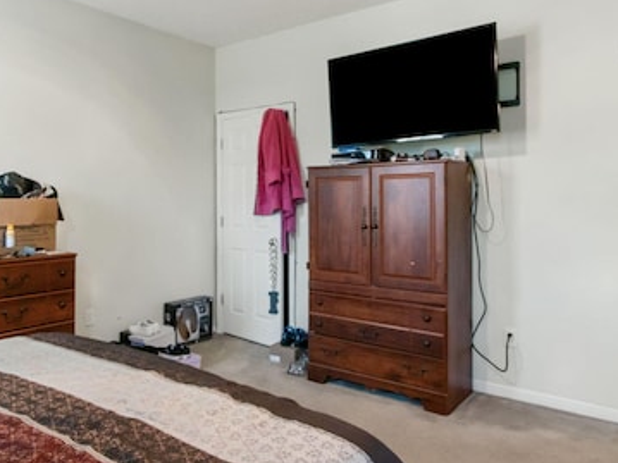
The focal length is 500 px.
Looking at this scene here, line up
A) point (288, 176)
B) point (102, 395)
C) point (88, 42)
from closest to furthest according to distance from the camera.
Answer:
point (102, 395) < point (88, 42) < point (288, 176)

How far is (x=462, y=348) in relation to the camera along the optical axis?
346 cm

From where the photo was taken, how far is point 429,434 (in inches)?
117

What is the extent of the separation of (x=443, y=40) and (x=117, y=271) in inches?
116

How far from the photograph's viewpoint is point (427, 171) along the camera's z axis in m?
3.16

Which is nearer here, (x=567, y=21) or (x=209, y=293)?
(x=567, y=21)

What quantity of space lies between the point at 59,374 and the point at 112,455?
2.20ft

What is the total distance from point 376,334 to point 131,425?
2246 mm

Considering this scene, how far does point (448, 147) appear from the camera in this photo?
12.0 feet

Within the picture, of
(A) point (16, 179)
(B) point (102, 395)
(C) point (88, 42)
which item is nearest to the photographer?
(B) point (102, 395)

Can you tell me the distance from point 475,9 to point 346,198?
1.56m

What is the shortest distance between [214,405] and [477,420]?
2157 millimetres

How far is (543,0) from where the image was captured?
3258 millimetres

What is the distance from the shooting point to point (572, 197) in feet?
10.8

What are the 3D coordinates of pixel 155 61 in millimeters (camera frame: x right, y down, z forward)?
(-1347, -1493, 4176)

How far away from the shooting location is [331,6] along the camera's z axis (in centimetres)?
380

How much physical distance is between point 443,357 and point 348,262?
0.82 meters

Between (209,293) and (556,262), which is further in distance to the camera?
(209,293)

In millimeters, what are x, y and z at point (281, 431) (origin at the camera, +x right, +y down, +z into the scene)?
(-81, 520, 1382)

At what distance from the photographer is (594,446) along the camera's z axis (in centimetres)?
291

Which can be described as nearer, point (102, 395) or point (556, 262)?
point (102, 395)

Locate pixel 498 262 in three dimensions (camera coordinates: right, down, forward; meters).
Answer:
(1.24, 0.19, 3.55)

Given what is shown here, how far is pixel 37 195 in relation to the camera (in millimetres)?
3086
